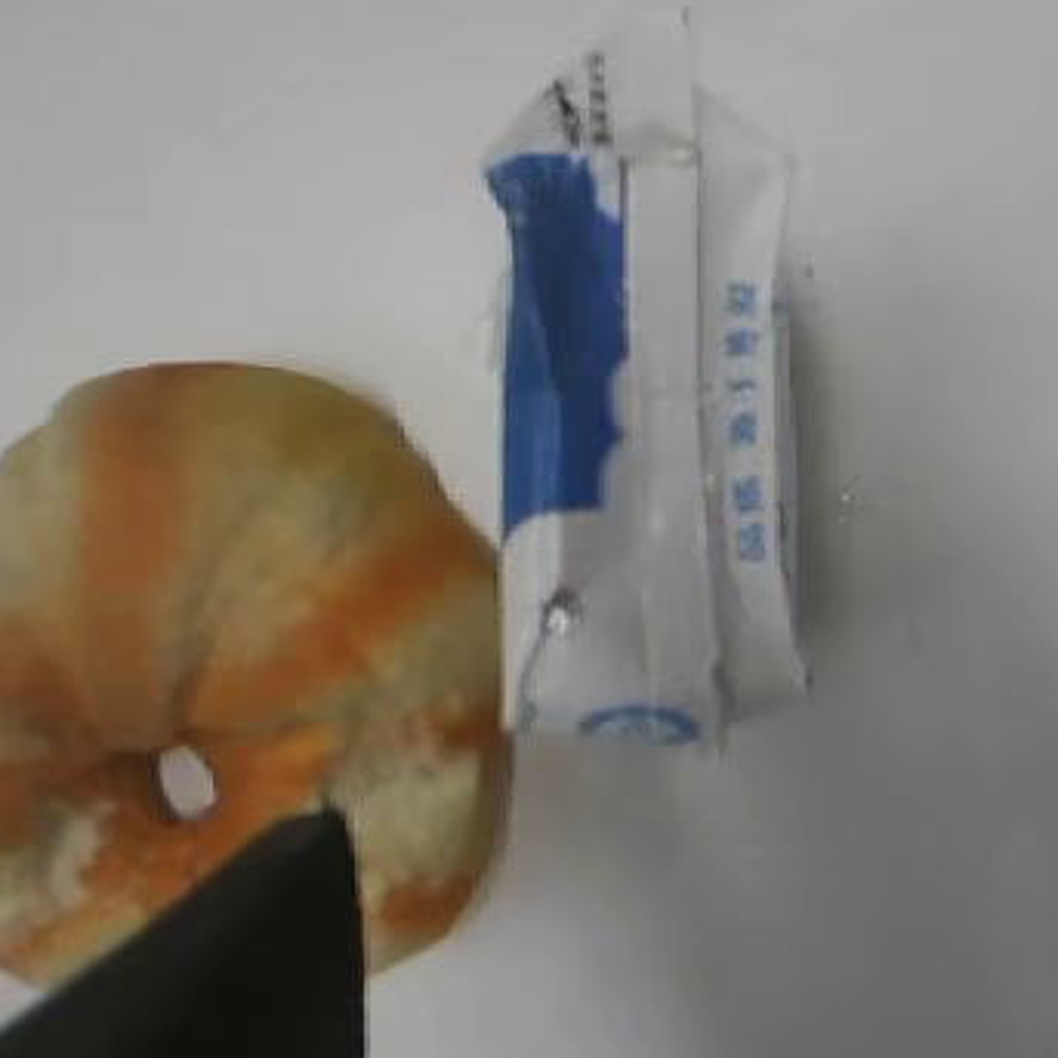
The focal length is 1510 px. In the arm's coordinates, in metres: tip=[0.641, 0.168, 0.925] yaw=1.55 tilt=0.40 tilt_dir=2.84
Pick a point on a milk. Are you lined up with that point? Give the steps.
Milk: at (643, 424)
Where the gripper would land: (663, 724)
Gap right in the picture ~ -0.009 m
Gap up in the picture ~ 0.043 m
Picture right, in the arm's axes = (cos(yaw), sin(yaw)) = (cos(1.55), sin(1.55)) = (0.021, 1.000)
Picture up, in the arm's axes = (-sin(yaw), cos(yaw)) = (-1.000, 0.021)
Move = gap right * picture right + gap up * picture up = -0.009 * (0.021, 1.000) + 0.043 * (-1.000, 0.021) = (-0.043, -0.008) m
New position = tip + move = (0.641, 0.168) + (-0.043, -0.008) = (0.598, 0.160) m
Distance to move = sqrt((-0.043)**2 + (-0.008)**2) = 0.044 m
Lined up (within 0.02 m)? 0.044 >= 0.02, so no
